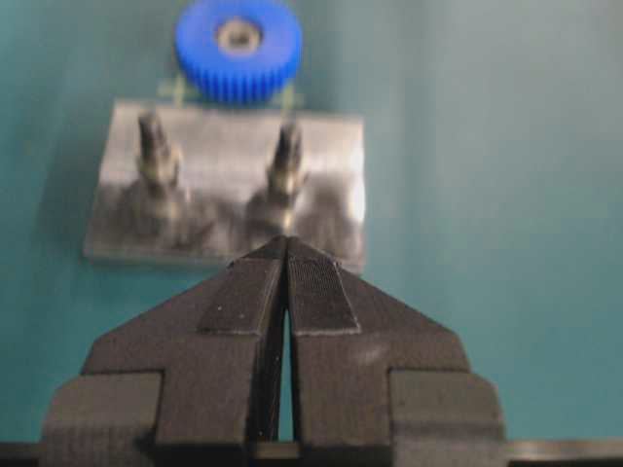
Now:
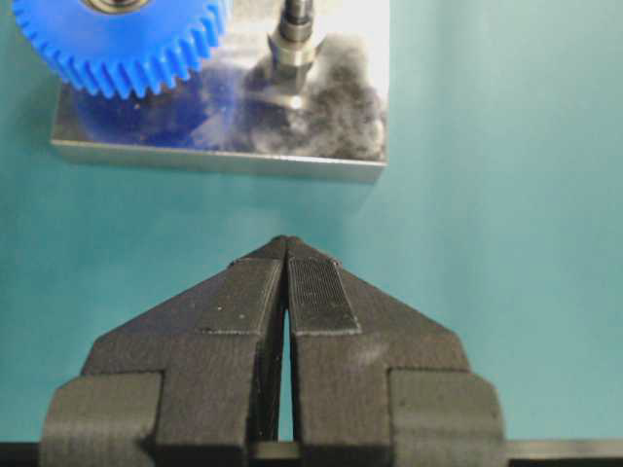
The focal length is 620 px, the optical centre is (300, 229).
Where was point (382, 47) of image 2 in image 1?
[358, 180]
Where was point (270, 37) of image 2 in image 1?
[266, 169]
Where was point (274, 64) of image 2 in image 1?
[270, 191]
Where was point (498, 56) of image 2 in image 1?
[455, 191]
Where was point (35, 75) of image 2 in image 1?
[72, 197]
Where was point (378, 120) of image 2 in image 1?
[355, 237]
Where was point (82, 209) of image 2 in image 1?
[102, 307]
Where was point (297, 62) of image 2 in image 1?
[289, 189]
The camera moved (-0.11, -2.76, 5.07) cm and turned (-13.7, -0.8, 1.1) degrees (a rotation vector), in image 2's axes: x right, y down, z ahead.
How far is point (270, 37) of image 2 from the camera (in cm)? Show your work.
Same point in image 1: (266, 169)
Lens distortion: small
Without the rotation = (266, 169) rotated by (13.7, 0.8, -1.1) degrees = (270, 14)
Parallax in y = 14 − 37 = -23 px
Pixels from centre = 14 − 229 = -215 px
Depth = (focal length × move down − pixels from centre × move ahead) ÷ parallax = (620 × (-2.76) − (-215) × 5.07) ÷ (-23) = (-1711.2 − (-1090.05)) ÷ (-23) = -621.15 ÷ (-23) = 27.0 cm
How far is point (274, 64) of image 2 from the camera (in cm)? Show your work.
Same point in image 1: (270, 191)
Lens distortion: small
Without the rotation = (270, 191) rotated by (13.7, 0.8, -1.1) degrees = (275, 38)
Parallax in y = 38 − 64 = -26 px
Pixels from centre = 38 − 229 = -191 px
Depth = (focal length × move down − pixels from centre × move ahead) ÷ parallax = (620 × (-2.76) − (-191) × 5.07) ÷ (-26) = (-1711.2 − (-968.37)) ÷ (-26) = -742.83 ÷ (-26) = 28.6 cm
